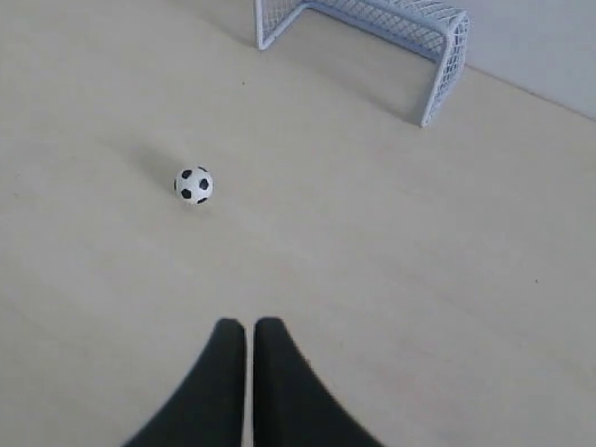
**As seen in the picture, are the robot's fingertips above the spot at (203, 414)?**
yes

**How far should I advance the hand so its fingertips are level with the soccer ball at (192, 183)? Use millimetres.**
375 mm

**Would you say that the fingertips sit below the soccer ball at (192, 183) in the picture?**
yes

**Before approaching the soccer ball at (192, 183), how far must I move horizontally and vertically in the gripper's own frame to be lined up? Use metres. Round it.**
0.05 m to the left, then 0.08 m down

